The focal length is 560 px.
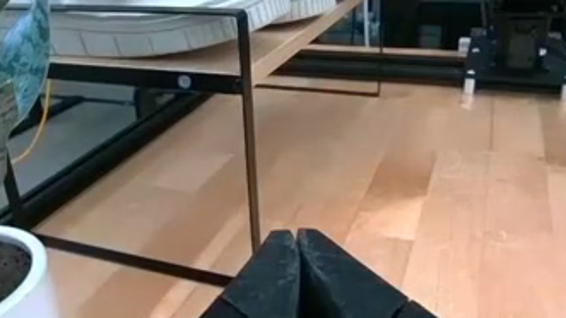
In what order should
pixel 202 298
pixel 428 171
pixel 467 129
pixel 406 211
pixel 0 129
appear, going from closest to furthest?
pixel 0 129, pixel 202 298, pixel 406 211, pixel 428 171, pixel 467 129

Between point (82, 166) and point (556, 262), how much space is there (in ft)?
1.270

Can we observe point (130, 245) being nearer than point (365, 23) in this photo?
Yes

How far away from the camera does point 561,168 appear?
1.666 feet

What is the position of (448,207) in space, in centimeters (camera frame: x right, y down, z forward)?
(13.1, 3.9, 45.1)

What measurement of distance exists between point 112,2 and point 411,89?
0.447m

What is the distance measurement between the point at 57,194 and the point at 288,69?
0.417 meters

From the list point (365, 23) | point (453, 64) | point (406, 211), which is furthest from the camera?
point (365, 23)

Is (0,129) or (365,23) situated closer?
(0,129)

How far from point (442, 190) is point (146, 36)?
0.936ft

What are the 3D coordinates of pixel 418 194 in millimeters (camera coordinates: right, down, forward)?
(112, 29, 473)

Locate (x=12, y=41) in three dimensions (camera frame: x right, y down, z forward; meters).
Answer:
(-0.129, -0.056, 0.254)

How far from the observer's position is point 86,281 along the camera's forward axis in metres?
0.373

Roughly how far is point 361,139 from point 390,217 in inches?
6.16

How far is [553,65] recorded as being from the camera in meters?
0.682

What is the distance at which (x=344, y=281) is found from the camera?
81 millimetres

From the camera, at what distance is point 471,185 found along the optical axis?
1.583 feet

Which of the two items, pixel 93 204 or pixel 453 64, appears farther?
pixel 453 64

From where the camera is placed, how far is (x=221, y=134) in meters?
0.604

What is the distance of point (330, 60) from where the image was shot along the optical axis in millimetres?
783

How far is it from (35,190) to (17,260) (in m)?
0.184

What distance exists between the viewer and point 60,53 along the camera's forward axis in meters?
0.341

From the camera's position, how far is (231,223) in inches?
17.30
